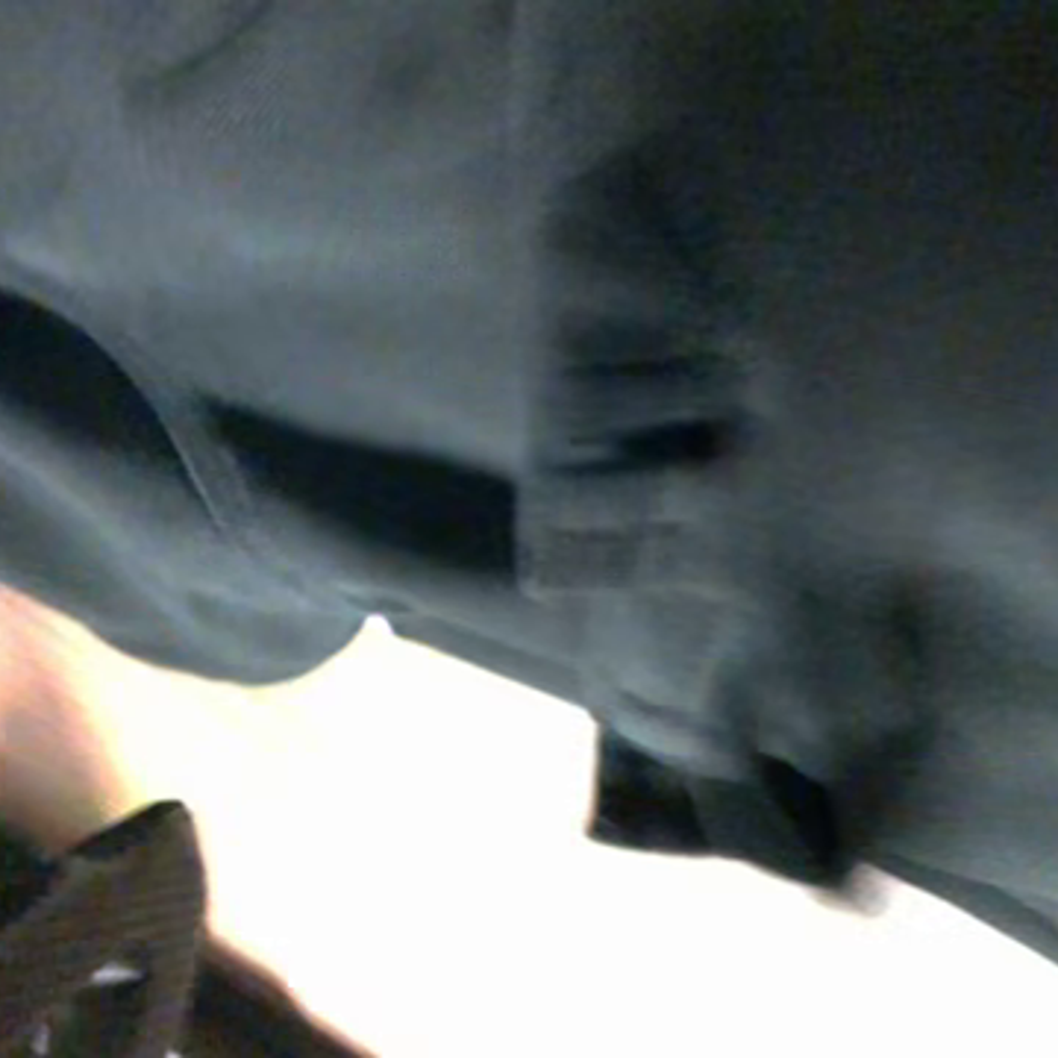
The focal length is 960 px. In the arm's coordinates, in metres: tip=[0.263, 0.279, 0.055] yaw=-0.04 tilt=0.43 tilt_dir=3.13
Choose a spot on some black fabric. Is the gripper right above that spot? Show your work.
Black fabric: pixel (263, 348)
Going straight down, the gripper lands at: (838, 579)
Gap right in the picture ≈ -0.083 m
Gap up in the picture ≈ 0.034 m
Picture right, in the arm's axes = (cos(yaw), sin(yaw)) = (cos(-0.04), sin(-0.04)) = (0.999, -0.040)
Picture up, in the arm's axes = (-sin(yaw), cos(yaw)) = (0.040, 0.999)
Move = gap right × picture right + gap up × picture up = -0.083 × (0.999, -0.040) + 0.034 × (0.040, 0.999) = (-0.082, 0.037) m
Target = tip + move = (0.263, 0.279) + (-0.082, 0.037) = (0.181, 0.316) m
Length of the move = √((-0.082)² + 0.037²) = 0.090 m
Lined up (within 0.02 m)? 0.090 ≥ 0.02, so no
